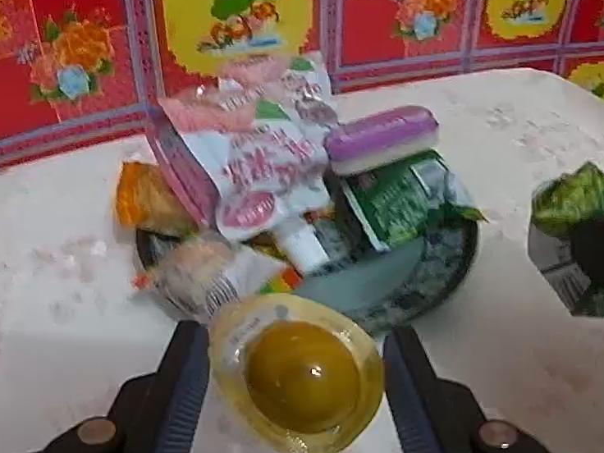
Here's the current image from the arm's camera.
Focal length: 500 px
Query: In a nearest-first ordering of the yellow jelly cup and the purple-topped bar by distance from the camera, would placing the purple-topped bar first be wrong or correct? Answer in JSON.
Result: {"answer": "wrong"}
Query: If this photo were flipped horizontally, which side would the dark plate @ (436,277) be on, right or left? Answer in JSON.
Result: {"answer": "left"}
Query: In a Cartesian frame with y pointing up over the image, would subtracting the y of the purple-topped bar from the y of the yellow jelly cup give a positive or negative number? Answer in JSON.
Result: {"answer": "negative"}
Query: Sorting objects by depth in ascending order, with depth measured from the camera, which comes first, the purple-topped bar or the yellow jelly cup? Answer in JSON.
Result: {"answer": "the yellow jelly cup"}
